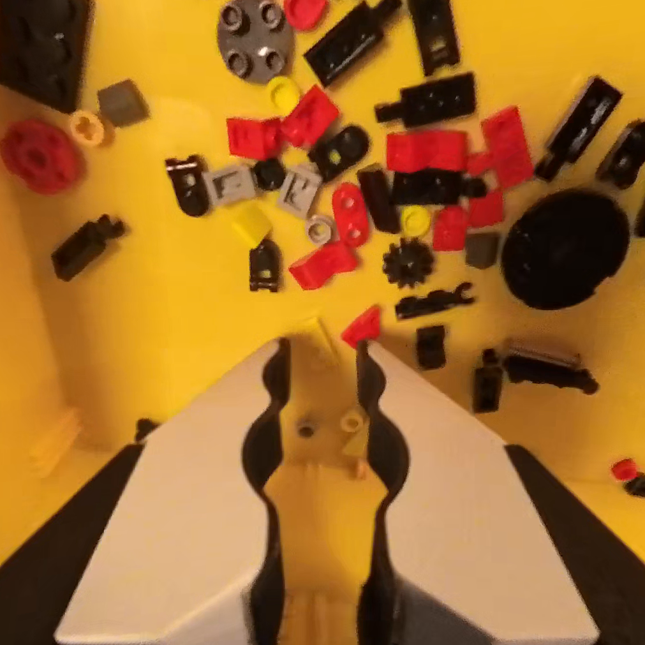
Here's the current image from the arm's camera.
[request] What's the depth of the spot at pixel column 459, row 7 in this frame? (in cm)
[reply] About 11.8 cm.
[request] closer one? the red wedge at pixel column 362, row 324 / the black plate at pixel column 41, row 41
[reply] The black plate.
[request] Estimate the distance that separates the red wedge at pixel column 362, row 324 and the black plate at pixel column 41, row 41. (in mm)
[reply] About 98 mm.
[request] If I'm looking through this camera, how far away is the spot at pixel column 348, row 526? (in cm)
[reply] About 16.2 cm.
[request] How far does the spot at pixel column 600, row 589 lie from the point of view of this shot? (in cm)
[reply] About 6.4 cm.
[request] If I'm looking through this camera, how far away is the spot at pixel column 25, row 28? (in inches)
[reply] About 4.6 in.
